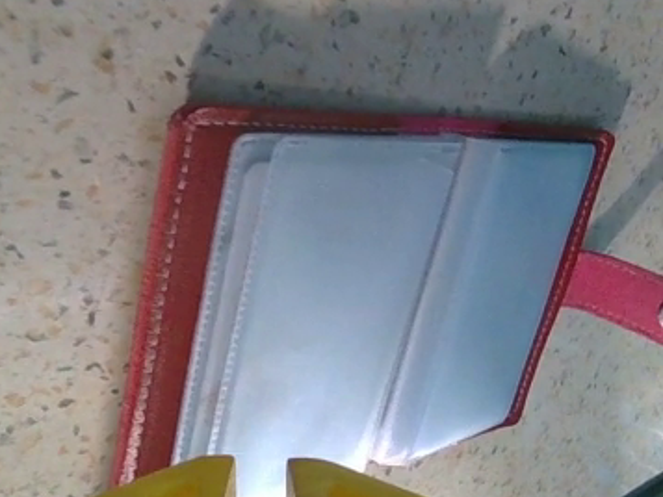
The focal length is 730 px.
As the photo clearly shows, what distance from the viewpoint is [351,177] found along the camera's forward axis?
15.3cm

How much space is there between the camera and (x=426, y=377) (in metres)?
0.203

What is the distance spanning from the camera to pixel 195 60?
12.7 centimetres

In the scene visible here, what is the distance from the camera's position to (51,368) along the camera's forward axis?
0.432 feet

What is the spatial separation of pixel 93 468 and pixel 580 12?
0.169 meters

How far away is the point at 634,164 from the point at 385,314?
0.130 metres

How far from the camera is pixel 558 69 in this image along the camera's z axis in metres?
0.206

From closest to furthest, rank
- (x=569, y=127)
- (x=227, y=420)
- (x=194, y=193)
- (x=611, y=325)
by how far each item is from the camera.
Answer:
(x=194, y=193) → (x=227, y=420) → (x=569, y=127) → (x=611, y=325)

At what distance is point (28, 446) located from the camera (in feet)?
0.444

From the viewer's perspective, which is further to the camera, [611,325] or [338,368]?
[611,325]

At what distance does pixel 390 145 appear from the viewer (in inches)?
6.19

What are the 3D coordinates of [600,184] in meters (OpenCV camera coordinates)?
(0.089, -0.021, 0.250)

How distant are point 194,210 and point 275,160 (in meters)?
0.019

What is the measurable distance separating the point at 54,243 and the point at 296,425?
0.253 feet

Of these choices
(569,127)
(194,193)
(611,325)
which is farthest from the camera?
(611,325)

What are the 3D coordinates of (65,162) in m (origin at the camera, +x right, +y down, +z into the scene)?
(-0.045, -0.015, 0.117)

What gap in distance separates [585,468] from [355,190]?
0.257 m

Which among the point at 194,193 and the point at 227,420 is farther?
the point at 227,420

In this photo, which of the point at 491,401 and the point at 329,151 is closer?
the point at 329,151

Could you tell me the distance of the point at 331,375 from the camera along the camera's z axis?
0.571 ft

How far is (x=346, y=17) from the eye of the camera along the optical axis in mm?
146

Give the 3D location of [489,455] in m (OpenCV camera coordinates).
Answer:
(0.058, 0.077, 0.277)

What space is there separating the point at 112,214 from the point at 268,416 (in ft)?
0.206
